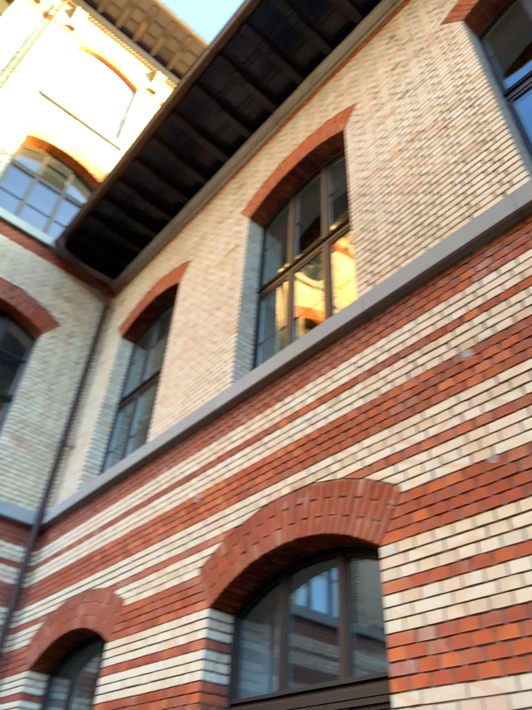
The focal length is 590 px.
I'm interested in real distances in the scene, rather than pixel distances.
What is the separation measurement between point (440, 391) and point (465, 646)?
1466mm

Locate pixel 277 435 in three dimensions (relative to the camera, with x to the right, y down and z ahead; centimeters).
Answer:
(10, 71, 482)

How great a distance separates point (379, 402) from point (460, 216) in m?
1.52

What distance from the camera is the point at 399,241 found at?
4.79 metres

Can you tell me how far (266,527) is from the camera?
14.3 feet

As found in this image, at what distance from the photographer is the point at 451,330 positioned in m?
3.90

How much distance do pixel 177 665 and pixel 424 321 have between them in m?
3.08

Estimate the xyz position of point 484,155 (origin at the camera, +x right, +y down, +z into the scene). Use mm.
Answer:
(1656, -1448, 4453)

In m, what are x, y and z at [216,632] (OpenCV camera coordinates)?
(-0.37, 2.17, 4.52)

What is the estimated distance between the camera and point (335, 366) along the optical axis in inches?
185

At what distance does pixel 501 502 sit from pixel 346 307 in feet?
7.27

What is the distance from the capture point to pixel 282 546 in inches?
167

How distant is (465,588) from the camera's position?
9.73ft

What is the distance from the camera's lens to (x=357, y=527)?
3.71 m

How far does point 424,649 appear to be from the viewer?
2984 millimetres

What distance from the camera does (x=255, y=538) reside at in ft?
14.5
